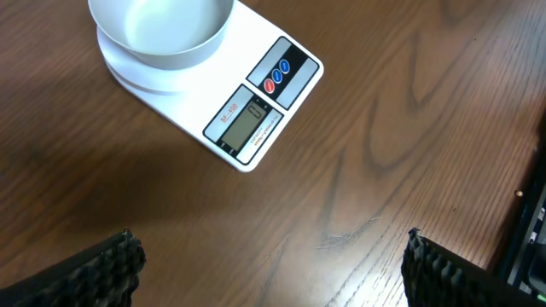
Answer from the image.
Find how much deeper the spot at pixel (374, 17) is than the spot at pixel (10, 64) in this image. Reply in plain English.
From the viewpoint, the spot at pixel (374, 17) is farther than the spot at pixel (10, 64) by approximately 2.6 in.
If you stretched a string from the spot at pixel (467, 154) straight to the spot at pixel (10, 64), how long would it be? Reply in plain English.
The real-world distance between the spot at pixel (467, 154) and the spot at pixel (10, 64) is approximately 20.1 in.
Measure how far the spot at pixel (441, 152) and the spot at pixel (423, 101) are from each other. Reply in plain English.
distance from the spot at pixel (441, 152) to the spot at pixel (423, 101) is roughly 2.5 in
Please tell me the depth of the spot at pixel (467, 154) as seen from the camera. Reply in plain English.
The spot at pixel (467, 154) sits 12.6 in from the camera.
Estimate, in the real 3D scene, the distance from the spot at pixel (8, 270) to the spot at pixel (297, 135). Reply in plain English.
The distance separating the spot at pixel (8, 270) and the spot at pixel (297, 135) is roughly 11.6 in.
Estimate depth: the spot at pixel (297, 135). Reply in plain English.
Judging by eye, the spot at pixel (297, 135) is 11.9 in from the camera.
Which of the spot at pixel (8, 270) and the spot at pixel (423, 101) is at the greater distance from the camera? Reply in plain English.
Between the spot at pixel (8, 270) and the spot at pixel (423, 101), the object deeper in the scene is the spot at pixel (423, 101).
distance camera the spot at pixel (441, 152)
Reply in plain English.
The camera is separated from the spot at pixel (441, 152) by 12.5 in.
